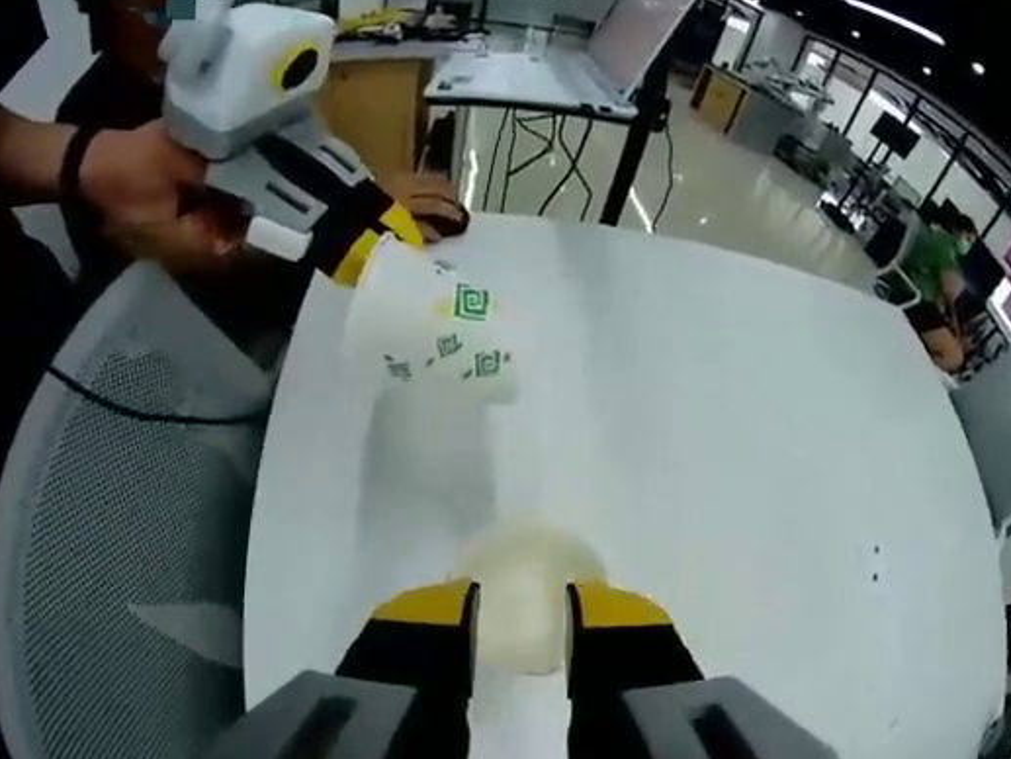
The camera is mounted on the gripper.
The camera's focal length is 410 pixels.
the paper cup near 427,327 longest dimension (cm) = 7.6
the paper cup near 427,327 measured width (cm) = 4.9
